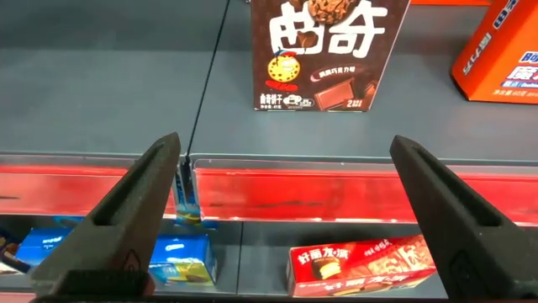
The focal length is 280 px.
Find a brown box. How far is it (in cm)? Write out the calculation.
Pixel: (327, 50)
Edge pixels: (253, 55), (389, 55)
Span in pixels = 389 − 253 = 136 px
Actual span ≈ 9.2 cm
Depth = focal length × actual span ÷ span in pixels = 280 × 9.2 ÷ 136 = 18.9 cm
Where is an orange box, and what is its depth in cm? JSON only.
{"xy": [500, 50], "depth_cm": 20.0}
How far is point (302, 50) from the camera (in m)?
0.182
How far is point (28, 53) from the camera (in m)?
0.267
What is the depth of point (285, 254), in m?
0.507
